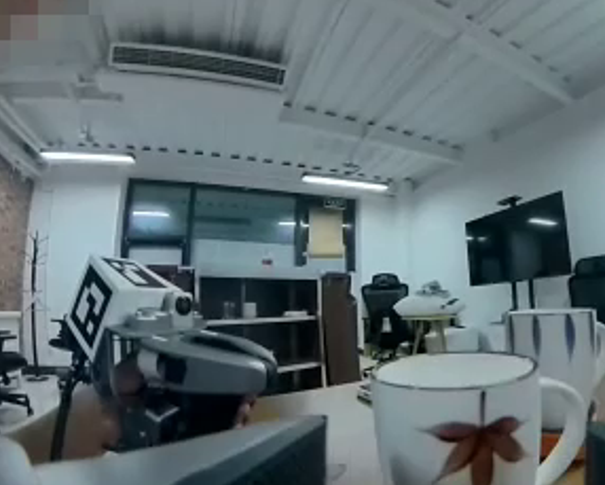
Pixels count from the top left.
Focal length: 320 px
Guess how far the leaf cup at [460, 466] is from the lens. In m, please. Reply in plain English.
Looking through the camera, the leaf cup at [460, 466] is about 0.094m away.
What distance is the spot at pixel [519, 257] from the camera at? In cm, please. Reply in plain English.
In this image, the depth of the spot at pixel [519, 257] is roughly 233.9cm.
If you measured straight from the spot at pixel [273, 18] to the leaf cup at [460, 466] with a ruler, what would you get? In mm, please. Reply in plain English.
From the spot at pixel [273, 18] to the leaf cup at [460, 466] it is 2941mm.
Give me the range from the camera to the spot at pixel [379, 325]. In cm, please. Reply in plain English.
Along the camera's viewing axis, the spot at pixel [379, 325] is 334.9cm out.
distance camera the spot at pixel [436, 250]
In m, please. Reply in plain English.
From the lens, the spot at pixel [436, 250] is about 4.301m away.
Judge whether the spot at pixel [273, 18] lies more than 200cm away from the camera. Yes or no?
yes
